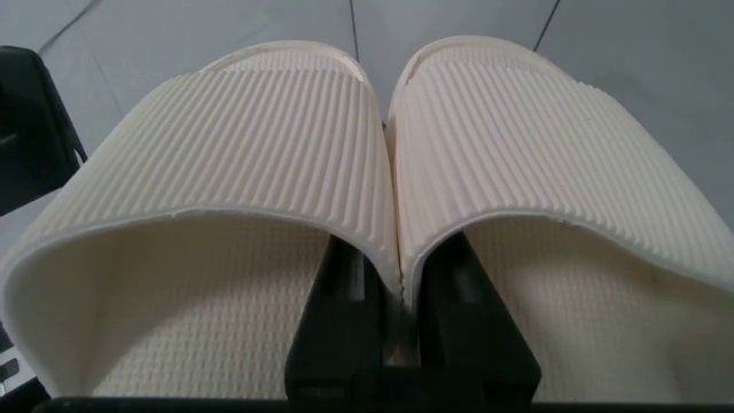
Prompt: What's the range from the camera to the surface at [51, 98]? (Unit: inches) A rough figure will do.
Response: 14 inches

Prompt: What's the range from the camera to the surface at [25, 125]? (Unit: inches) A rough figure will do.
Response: 14 inches

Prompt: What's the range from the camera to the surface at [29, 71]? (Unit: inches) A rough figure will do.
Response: 14 inches

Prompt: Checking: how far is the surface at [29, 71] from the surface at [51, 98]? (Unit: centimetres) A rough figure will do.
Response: 3 centimetres

